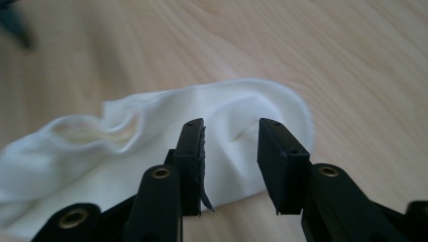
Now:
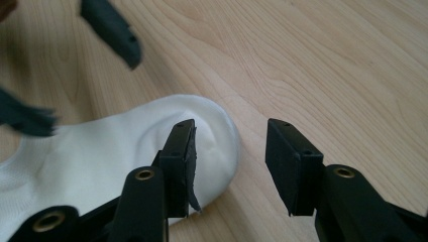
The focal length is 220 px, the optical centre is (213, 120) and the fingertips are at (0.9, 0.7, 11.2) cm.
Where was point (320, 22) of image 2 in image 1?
[340, 22]
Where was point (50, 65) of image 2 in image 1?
[63, 54]
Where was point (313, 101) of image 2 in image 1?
[332, 106]
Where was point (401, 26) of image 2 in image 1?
[423, 30]
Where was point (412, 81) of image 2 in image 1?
out of view
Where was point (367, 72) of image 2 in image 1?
[387, 77]
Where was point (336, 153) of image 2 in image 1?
[353, 160]
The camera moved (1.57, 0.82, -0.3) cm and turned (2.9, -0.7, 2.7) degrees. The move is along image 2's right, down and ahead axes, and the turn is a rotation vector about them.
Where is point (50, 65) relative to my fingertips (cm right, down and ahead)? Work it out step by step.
Match in image 1: (63, 54)
Lens distortion: small
With the camera's turn undone = (63, 54) rotated by (-2.9, 0.7, -2.7) degrees = (66, 73)
Parallax in x = 66 - 50 = 16 px
Pixels from centre = 66 - 213 = -147 px
Depth = (focal length * move right - pixels from centre * move ahead) / parallax = (220 * 1.57 - (-147) * (-0.3)) / 16 = (345.4 - 44.1) / 16 = 301.3 / 16 = 18.8 cm
Right of the camera = (x - centre x) * depth / focal length = (50 - 213) * 18.8 / 220 = -13.9 cm
Down from the camera = (y - centre y) * depth / focal length = (65 - 120) * 18.8 / 220 = -4.7 cm
From the fingertips = (right, down, depth) - fingertips = (-13.9, -4.7, 18.8) - (0.9, 0.7, 11.2) = (-14.8, -5.4, 7.6) cm
Between the fingers? no
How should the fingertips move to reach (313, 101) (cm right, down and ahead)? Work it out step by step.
Match in image 1: (332, 106)
Lens distortion: small
With the camera's turn undone = (332, 106) rotated by (-2.9, 0.7, -2.7) degrees = (335, 111)
Parallax in x = 335 - 313 = 22 px
Pixels from centre = 335 - 213 = 122 px
Depth = (focal length * move right - pixels from centre * move ahead) / parallax = (220 * 1.57 - 122 * (-0.3)) / 22 = (345.4 - (-36.6)) / 22 = 382 / 22 = 17.4 cm
Right of the camera = (x - centre x) * depth / focal length = (313 - 213) * 17.4 / 220 = 7.9 cm
Down from the camera = (y - centre y) * depth / focal length = (101 - 120) * 17.4 / 220 = -1.5 cm
From the fingertips = (right, down, depth) - fingertips = (7.9, -1.5, 17.4) - (0.9, 0.7, 11.2) = (7.0, -2.2, 6.2) cm
Between the fingers? no
